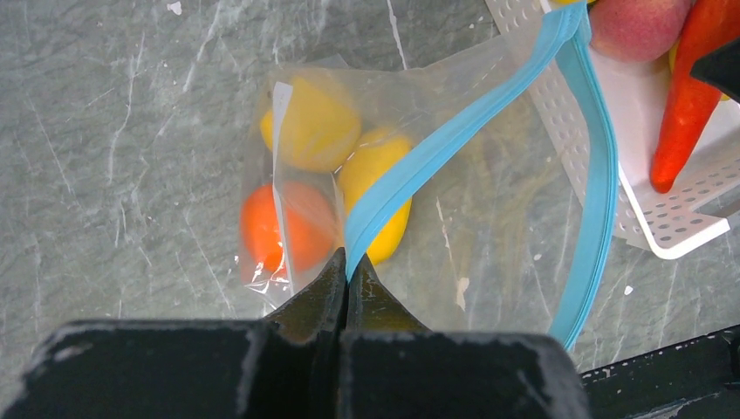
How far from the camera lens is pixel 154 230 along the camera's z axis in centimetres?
33.3

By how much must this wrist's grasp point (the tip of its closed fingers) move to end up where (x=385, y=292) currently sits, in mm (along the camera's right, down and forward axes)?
(10, 4, -51)

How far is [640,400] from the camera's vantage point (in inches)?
15.54

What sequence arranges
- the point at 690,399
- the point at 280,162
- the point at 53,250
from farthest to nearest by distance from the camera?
the point at 690,399 > the point at 53,250 > the point at 280,162

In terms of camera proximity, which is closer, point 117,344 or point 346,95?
point 117,344

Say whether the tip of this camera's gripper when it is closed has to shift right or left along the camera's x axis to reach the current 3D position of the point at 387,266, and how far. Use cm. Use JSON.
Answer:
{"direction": "right", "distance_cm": 2.3}

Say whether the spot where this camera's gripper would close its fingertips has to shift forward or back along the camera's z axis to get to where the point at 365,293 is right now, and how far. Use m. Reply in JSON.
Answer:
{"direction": "back", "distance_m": 0.053}

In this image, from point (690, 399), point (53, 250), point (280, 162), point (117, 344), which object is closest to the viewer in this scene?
point (117, 344)

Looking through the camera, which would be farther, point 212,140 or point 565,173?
point 565,173

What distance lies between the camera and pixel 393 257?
0.356 metres

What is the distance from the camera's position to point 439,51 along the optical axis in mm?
341

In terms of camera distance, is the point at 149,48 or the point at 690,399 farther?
the point at 690,399

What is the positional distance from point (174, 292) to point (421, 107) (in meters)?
0.280

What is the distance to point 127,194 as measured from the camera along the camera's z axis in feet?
1.077

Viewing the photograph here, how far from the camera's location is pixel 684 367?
0.396 m

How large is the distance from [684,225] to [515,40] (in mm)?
209

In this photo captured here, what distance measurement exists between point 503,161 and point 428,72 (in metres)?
0.110

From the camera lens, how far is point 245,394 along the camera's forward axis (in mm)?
31

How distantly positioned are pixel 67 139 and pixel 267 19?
0.200 m

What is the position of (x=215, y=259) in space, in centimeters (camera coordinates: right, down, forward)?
(-13.9, 4.3, 34.1)

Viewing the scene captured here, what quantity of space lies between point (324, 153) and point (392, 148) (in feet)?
0.184

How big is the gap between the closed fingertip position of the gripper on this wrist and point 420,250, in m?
0.217

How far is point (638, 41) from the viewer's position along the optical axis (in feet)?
0.996

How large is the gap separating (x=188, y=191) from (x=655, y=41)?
1.348 ft

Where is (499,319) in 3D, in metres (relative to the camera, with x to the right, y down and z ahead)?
(0.130, 0.107, 0.372)

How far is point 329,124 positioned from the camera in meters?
0.314

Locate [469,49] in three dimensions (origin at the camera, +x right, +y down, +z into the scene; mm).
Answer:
(92, -148, 342)
